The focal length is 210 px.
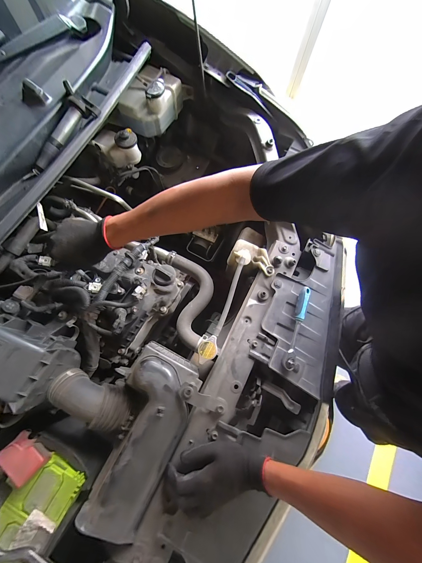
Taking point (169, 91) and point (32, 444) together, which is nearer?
point (32, 444)

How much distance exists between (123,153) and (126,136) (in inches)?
1.69

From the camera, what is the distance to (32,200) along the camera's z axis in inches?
15.51

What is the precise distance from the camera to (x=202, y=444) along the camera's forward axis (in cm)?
41.2

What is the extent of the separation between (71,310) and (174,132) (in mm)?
631

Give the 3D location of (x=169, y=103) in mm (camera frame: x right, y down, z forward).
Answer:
(-116, -490, 589)

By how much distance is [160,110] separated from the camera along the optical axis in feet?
1.893

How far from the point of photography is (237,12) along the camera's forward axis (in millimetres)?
505

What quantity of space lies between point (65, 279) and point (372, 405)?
0.751 meters

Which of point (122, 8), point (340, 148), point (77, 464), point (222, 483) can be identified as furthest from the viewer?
point (122, 8)

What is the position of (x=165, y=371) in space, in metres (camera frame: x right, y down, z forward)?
(-0.092, 0.183, 0.434)

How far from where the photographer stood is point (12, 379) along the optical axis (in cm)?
37.6

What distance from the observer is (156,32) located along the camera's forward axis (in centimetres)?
62.5

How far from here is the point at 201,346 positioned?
0.475m

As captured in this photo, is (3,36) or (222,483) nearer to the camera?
(222,483)

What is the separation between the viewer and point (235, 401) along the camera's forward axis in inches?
17.85

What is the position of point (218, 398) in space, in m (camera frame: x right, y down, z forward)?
(0.016, 0.247, 0.450)

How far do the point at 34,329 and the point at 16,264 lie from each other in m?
0.199

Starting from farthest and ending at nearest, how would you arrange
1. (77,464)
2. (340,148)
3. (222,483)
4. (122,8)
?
(122,8) > (77,464) > (222,483) > (340,148)

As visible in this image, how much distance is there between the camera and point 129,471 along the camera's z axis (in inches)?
14.73

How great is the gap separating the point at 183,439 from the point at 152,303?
0.297 meters

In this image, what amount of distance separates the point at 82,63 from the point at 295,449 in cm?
98.4
